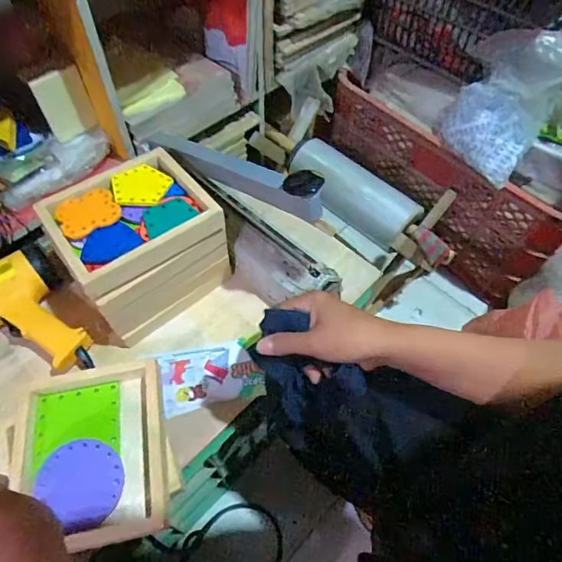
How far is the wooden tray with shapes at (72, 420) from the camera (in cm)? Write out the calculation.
Edge pixels: (87, 371), (87, 550)
Physical span: about 19.7 cm
Span in pixels = 550 - 371 = 179 px
Focal length: about 440 px
Distance from the camera = focal length * physical span / span in pixels = 440 * 19.7 / 179 = 48.4 cm
